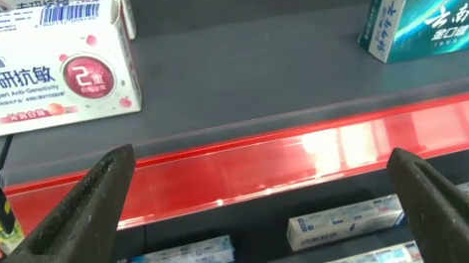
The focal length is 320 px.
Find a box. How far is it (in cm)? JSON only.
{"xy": [9, 82], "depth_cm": 18.6}
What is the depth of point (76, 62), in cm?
18.6
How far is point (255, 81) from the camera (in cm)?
23.9
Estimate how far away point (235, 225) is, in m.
0.654
